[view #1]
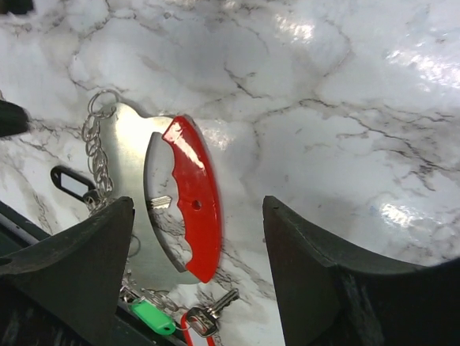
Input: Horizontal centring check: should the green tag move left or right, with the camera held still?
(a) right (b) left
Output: (a) right
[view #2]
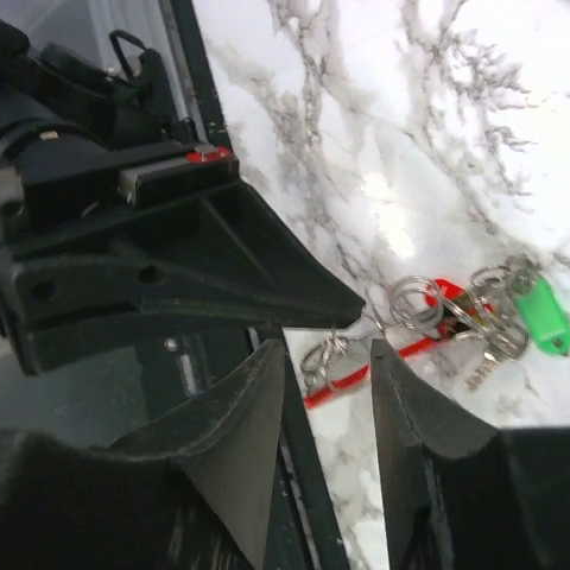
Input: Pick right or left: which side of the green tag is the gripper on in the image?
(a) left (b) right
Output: (a) left
